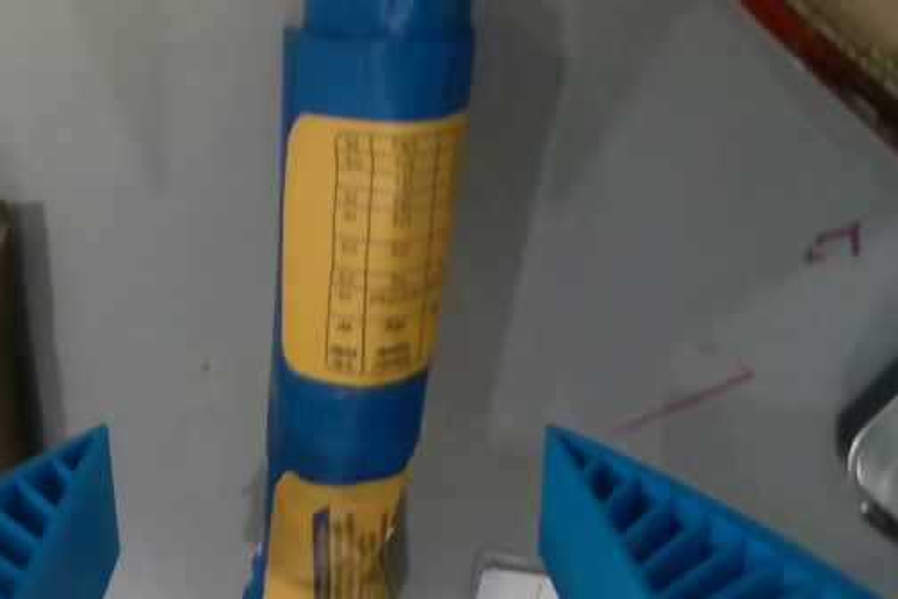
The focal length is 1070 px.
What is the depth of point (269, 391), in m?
0.231
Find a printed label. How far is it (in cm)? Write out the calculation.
Pixel: (369, 186)
Opposite edges: (356, 386), (377, 121)
Span in pixels = √((377 − 356)² + (386 − 121)²) = 266 px
Real span ≈ 4.9 cm
Distance = focal length × real span ÷ span in pixels = 1070 × 4.9 ÷ 266 = 19.7 cm
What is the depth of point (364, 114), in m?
0.183
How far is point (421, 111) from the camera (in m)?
0.182
